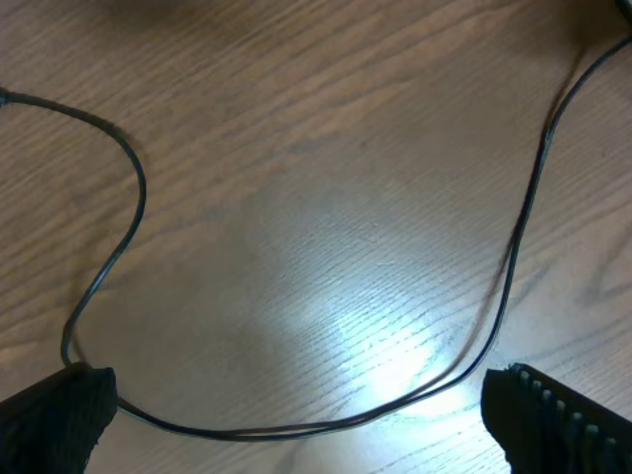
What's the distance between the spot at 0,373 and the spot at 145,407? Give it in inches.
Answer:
That's roughly 4.5in.
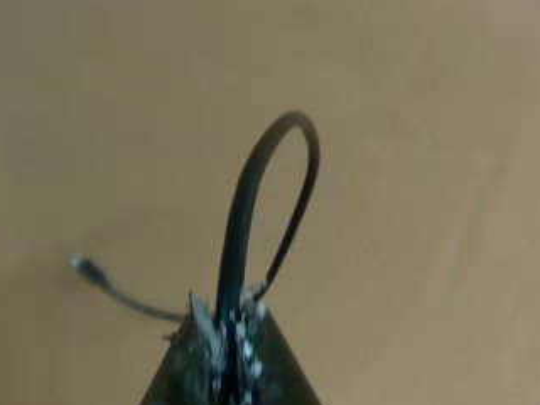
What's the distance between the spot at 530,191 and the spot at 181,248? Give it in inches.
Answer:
That's roughly 8.5in.
